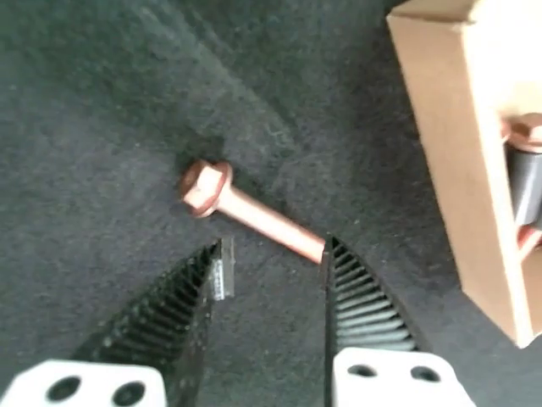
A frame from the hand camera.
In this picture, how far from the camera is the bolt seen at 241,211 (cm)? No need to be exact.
14 cm

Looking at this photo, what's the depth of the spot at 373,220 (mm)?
155 mm

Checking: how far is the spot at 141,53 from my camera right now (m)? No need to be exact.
0.12 m

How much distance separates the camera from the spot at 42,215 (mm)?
131 mm

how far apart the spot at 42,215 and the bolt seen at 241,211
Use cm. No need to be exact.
7 cm

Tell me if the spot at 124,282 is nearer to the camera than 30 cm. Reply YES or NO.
YES

